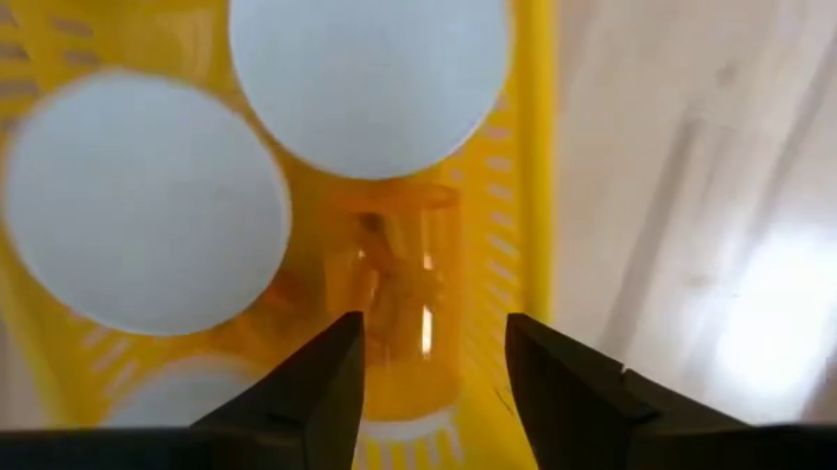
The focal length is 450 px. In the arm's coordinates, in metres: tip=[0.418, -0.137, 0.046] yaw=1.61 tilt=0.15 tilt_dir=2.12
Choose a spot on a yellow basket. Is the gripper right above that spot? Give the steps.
Yellow basket: pixel (23, 43)
Spot straight below the gripper: (424, 294)
Gap right in the image: about -0.106 m
Gap up in the image: about 0.068 m
Image right, in the arm's axes = (cos(yaw), sin(yaw)) = (cos(1.61), sin(1.61)) = (-0.039, 0.999)
Image up, in the arm's axes = (-sin(yaw), cos(yaw)) = (-0.999, -0.039)
Move = gap right * image right + gap up * image up = -0.106 * (-0.039, 0.999) + 0.068 * (-0.999, -0.039) = (-0.064, -0.109) m
Target = tip + move = (0.418, -0.137) + (-0.064, -0.109) = (0.354, -0.246) m
Length of the move = sqrt((-0.064)^2 + (-0.109)^2) = 0.126 m
Lined up (within 0.02 m)? 0.126 >= 0.02, so no
